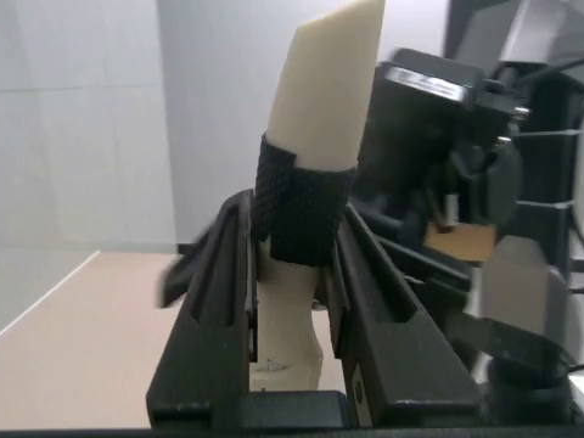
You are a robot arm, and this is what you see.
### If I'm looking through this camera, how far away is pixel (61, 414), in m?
0.52 m.

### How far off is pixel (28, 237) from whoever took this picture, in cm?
76 cm, roughly.

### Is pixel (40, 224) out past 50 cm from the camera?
yes

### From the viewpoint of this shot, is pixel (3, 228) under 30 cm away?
no

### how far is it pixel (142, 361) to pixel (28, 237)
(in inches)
My estimate is 14 in.

